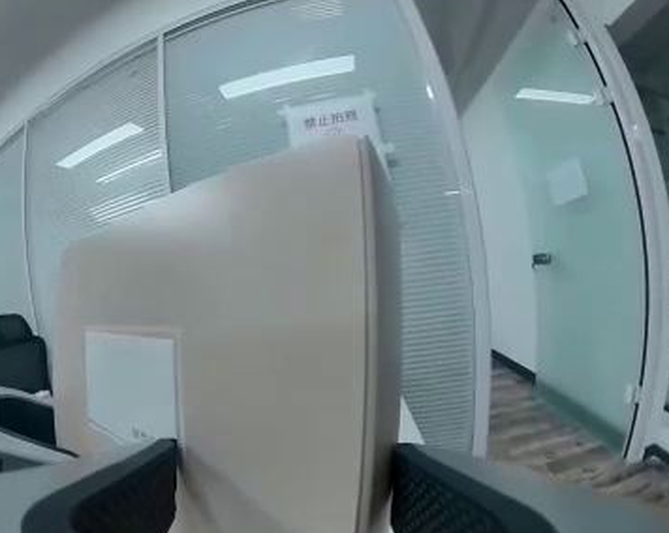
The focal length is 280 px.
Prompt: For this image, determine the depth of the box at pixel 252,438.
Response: 6.5 cm

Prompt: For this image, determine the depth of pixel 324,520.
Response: 5.5 cm

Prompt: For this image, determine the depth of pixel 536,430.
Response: 134.9 cm

